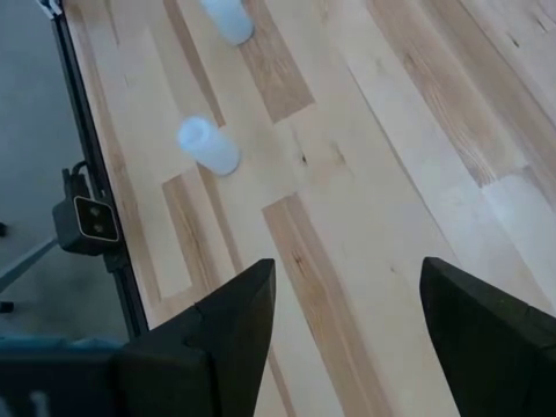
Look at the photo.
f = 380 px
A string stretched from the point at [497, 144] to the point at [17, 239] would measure 1.66 m.
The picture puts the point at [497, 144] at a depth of 0.30 m.
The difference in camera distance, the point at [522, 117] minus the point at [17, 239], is -1.19 m.
